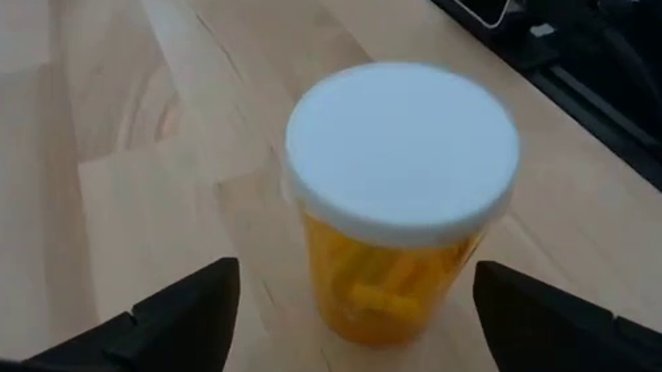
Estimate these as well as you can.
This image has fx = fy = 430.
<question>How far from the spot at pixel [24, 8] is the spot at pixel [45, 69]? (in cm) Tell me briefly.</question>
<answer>roughly 7.1 centimeters</answer>
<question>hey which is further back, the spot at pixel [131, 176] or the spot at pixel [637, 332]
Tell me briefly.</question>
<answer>the spot at pixel [131, 176]</answer>
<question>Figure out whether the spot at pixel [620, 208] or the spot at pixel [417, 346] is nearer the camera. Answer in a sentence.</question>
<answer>The spot at pixel [417, 346] is the nearer one.</answer>
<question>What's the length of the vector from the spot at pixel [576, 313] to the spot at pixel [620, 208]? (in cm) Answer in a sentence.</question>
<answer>It comes to 10.7 centimeters.</answer>
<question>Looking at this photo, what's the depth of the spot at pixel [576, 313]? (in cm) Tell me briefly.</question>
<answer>Approximately 7.5 centimeters.</answer>
